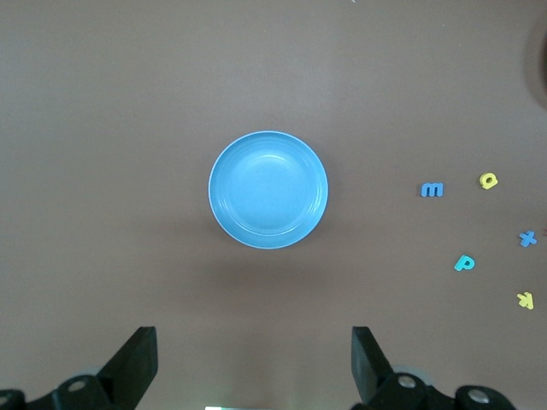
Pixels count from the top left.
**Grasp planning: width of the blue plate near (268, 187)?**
0.195 meters.

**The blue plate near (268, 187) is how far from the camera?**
0.561 meters.

